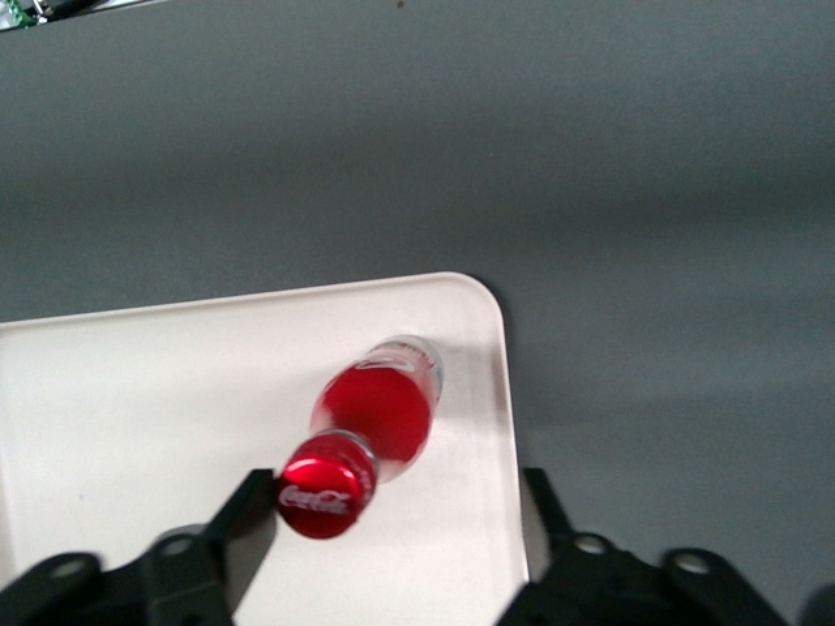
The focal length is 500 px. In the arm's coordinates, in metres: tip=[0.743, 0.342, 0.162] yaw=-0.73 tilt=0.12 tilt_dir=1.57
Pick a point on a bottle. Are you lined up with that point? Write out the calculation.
Bottle: pixel (372, 424)
Spot straight below the gripper: (409, 441)
Gap right in the picture ≈ -0.012 m
Gap up in the picture ≈ 0.011 m
Picture right, in the arm's axes = (cos(yaw), sin(yaw)) = (cos(-0.73), sin(-0.73)) = (0.745, -0.667)
Picture up, in the arm's axes = (-sin(yaw), cos(yaw)) = (0.667, 0.745)
Move = gap right × picture right + gap up × picture up = -0.012 × (0.745, -0.667) + 0.011 × (0.667, 0.745) = (-0.002, 0.016) m
New position = tip + move = (0.743, 0.342) + (-0.002, 0.016) = (0.741, 0.358) m
Distance to move = √((-0.002)² + 0.016²) = 0.016 m
Lined up (within 0.02 m)? 0.016 < 0.02, so yes
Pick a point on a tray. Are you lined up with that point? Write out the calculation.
Tray: pixel (131, 391)
Spot straight below the gripper: (409, 441)
Gap right in the picture ≈ -0.211 m
Gap up in the picture ≈ -0.004 m
Picture right, in the arm's axes = (cos(yaw), sin(yaw)) = (cos(-0.73), sin(-0.73)) = (0.745, -0.667)
Picture up, in the arm's axes = (-sin(yaw), cos(yaw)) = (0.667, 0.745)
Move = gap right × picture right + gap up × picture up = -0.211 × (0.745, -0.667) + (-0.004) × (0.667, 0.745) = (-0.160, 0.138) m
New position = tip + move = (0.743, 0.342) + (-0.160, 0.138) = (0.583, 0.480) m
Distance to move = √((-0.160)² + 0.138²) = 0.211 m
Lined up (within 0.02 m)? 0.211 ≥ 0.02, so no
